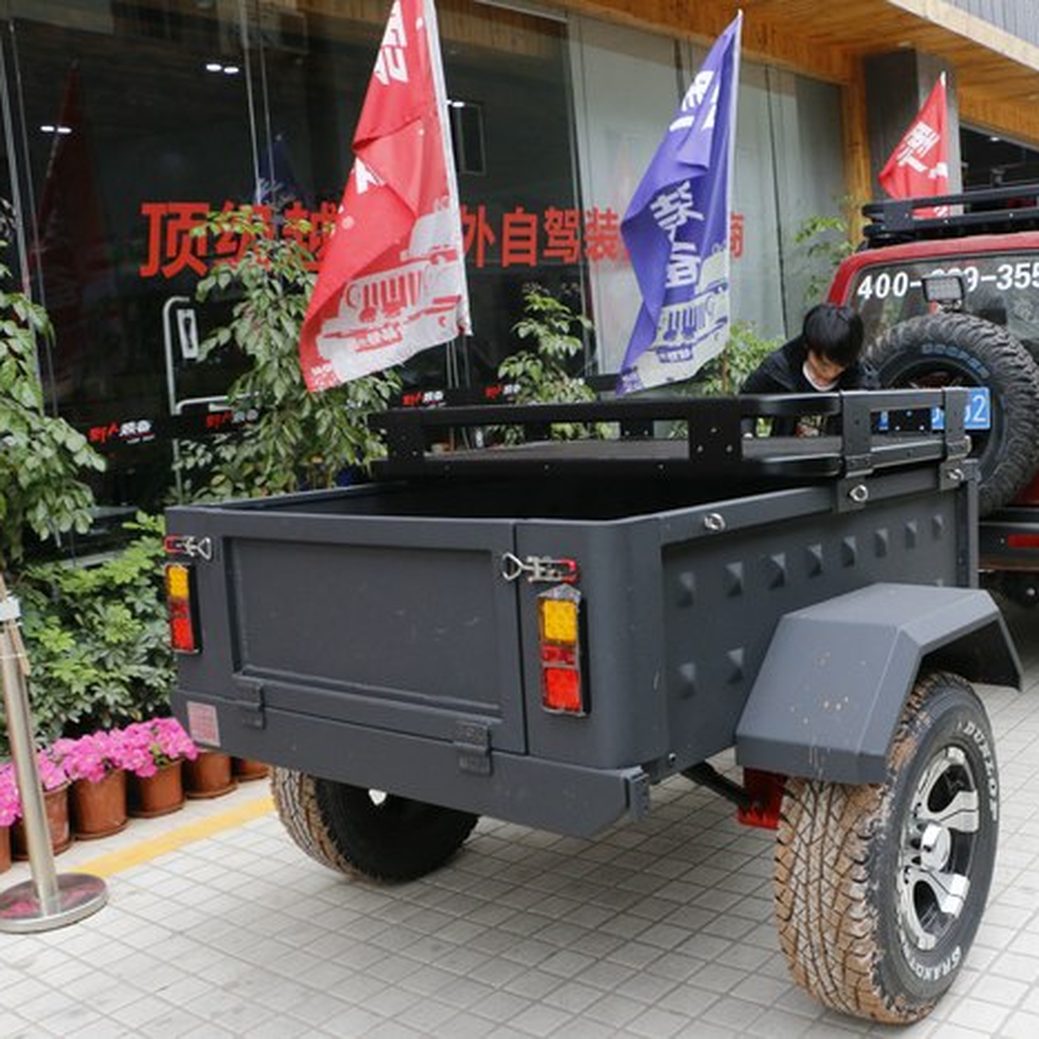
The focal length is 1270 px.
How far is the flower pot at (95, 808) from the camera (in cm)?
476.2
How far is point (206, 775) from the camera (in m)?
5.188
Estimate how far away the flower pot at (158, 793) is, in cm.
500.0
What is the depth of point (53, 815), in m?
4.590
